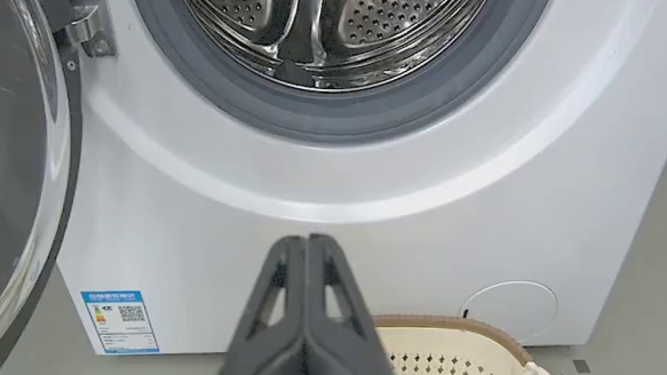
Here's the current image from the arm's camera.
What's the range from the camera to pixel (x=254, y=145)? Answer in a sentence. I'd estimate 52.8 cm.
What's the range from the camera to pixel (x=219, y=181)? Answer in a sentence. I'd estimate 54.4 cm.
What's the range from the camera to pixel (x=7, y=140)? Answer in a sentence. I'd estimate 33.5 cm.
What's the range from the camera to pixel (x=516, y=229)? Answer in a sentence. I'd estimate 56.8 cm.
What's the range from the camera to pixel (x=81, y=217)? Answer in a sentence. I'd estimate 54.3 cm.
What's the range from the camera to pixel (x=85, y=6)? Answer in a sentence. I'd estimate 44.3 cm.
Determine whether pixel (x=569, y=17) is located at a distance greater than 20 cm from the camera. Yes
I need the actual distance from pixel (x=81, y=217) to pixel (x=7, y=140), not the on-screen one. Tell me briefly. 22.2 cm
